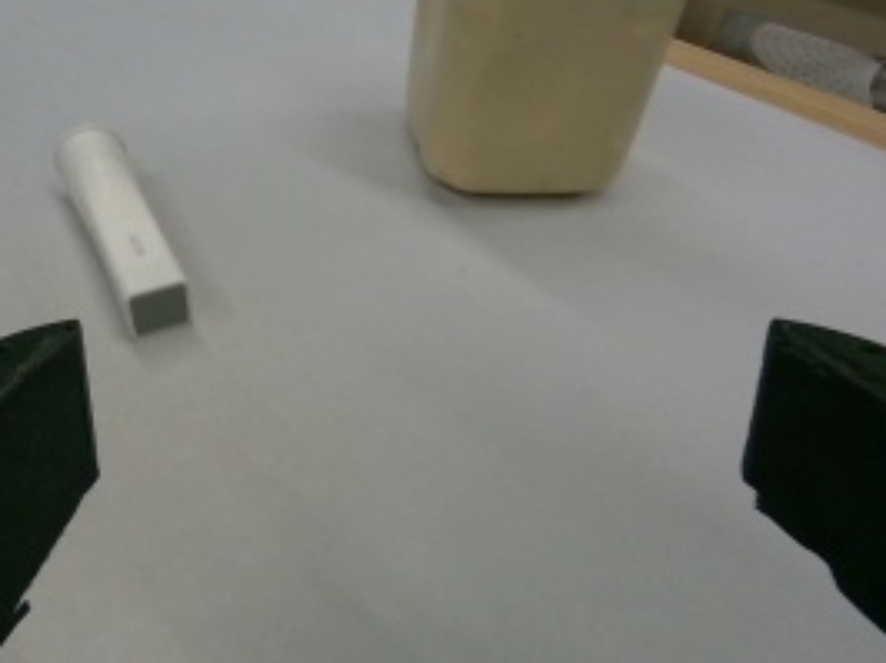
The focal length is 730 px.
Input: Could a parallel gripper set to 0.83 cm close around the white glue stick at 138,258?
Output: no
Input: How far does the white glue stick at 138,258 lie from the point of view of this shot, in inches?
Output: Maybe 8.7 in.
